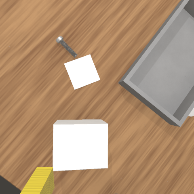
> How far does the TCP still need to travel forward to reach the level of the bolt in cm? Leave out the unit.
23.1
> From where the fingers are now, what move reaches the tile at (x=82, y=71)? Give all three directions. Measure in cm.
left by 6.6; up by 4.4; forward by 23.2
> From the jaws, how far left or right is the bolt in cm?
left by 9.2
